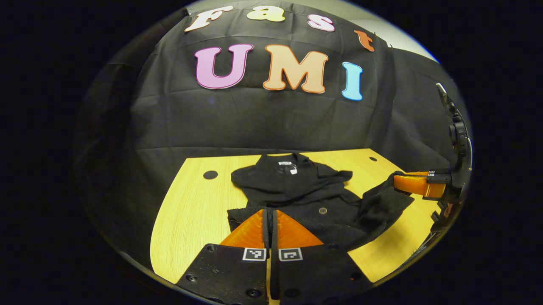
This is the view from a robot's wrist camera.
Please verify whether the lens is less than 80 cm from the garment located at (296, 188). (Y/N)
Y

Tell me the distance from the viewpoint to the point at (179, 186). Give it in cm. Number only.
33.1

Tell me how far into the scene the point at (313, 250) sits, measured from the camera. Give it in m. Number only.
0.060

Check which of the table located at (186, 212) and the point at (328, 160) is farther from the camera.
point at (328, 160)

